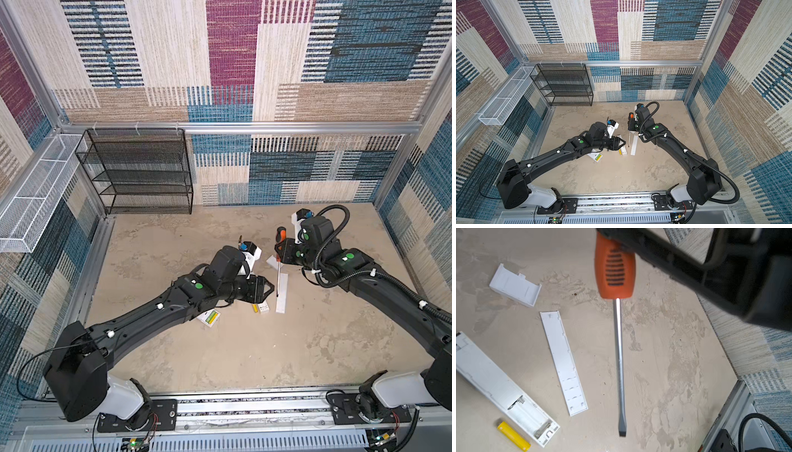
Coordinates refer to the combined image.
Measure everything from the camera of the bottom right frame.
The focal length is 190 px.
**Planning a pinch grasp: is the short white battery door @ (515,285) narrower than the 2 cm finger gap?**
no

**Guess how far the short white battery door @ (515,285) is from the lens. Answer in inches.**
The short white battery door @ (515,285) sits about 10.7 in away.

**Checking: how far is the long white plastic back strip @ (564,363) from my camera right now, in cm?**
The camera is 28.2 cm from the long white plastic back strip @ (564,363).

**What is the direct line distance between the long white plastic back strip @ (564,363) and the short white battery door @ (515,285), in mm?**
Approximately 125 mm.

